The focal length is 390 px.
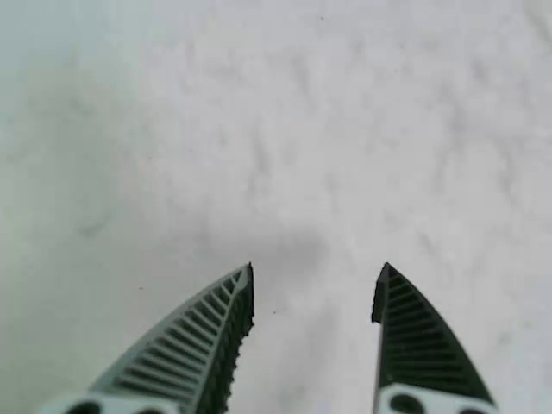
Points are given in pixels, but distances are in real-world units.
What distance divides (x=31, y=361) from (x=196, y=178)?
0.350 ft

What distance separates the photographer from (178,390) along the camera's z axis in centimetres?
7.9

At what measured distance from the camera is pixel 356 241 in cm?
14.8

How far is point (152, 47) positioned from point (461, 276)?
0.495 ft

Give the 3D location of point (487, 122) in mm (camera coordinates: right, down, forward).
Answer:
(76, -30, 141)

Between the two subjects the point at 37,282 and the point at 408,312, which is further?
the point at 37,282

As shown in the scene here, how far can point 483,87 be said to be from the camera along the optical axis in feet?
0.465

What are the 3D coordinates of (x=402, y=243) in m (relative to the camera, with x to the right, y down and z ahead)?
(0.047, 0.014, 0.145)

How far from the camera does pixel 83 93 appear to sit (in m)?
0.165

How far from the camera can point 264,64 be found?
6.08 inches

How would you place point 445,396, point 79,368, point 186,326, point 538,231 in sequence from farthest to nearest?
point 79,368 → point 538,231 → point 186,326 → point 445,396

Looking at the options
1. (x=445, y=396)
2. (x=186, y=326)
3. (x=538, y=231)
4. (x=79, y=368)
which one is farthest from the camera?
(x=79, y=368)

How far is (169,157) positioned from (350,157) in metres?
0.073

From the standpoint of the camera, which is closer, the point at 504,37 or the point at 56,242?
the point at 504,37

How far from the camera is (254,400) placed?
0.153 metres

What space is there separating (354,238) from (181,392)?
0.088 meters

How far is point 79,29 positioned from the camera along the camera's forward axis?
166 millimetres

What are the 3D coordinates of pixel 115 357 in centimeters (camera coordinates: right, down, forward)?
(-6.7, 6.2, 16.2)

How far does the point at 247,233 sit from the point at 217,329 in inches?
2.41

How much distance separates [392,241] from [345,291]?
0.085ft

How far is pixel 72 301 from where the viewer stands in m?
0.164

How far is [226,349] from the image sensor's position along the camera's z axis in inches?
3.73

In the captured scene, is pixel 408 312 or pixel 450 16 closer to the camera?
pixel 408 312
